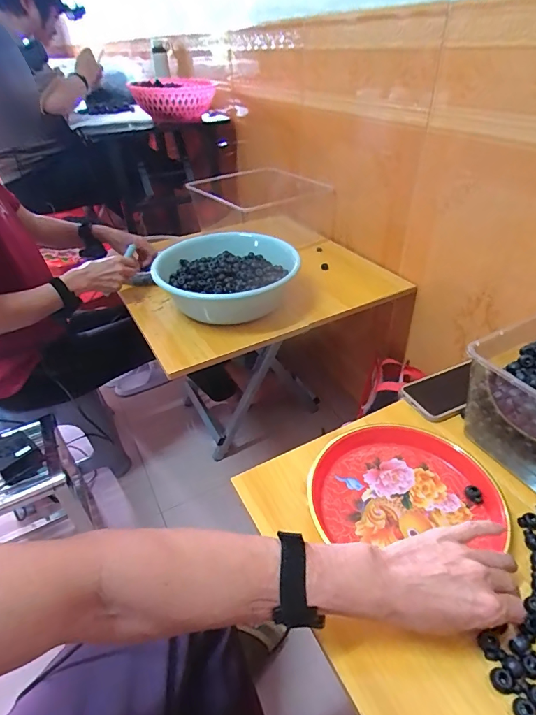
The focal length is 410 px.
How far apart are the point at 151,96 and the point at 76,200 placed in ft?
1.688

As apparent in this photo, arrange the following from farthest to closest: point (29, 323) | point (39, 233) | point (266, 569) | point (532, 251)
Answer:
point (39, 233) → point (29, 323) → point (532, 251) → point (266, 569)

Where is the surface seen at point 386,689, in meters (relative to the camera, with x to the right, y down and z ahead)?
(0.106, 0.296, 0.360)

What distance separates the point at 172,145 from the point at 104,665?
4.633ft

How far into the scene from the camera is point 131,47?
139.1 cm

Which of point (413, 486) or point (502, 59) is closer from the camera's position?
point (413, 486)

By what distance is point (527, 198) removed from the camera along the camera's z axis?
626 millimetres

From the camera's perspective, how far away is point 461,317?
0.805 meters

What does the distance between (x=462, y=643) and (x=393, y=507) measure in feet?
0.469

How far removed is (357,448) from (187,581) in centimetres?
31.1

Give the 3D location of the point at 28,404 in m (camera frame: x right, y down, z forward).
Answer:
(-0.498, 0.098, 0.846)

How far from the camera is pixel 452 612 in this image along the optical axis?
0.330 metres

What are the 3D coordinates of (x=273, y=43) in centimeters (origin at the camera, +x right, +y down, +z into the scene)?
(1.3, -70.0, 91.6)

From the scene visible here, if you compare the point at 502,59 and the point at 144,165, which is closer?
the point at 502,59

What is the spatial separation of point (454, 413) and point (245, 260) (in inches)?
20.38

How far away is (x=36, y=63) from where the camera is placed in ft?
1.878

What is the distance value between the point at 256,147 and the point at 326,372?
786mm

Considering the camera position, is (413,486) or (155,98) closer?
(413,486)

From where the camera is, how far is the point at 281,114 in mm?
1114

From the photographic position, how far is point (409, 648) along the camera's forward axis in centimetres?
38.1

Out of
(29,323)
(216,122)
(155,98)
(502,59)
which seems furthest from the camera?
(216,122)

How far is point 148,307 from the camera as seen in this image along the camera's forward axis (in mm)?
852

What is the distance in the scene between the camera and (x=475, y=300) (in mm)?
768
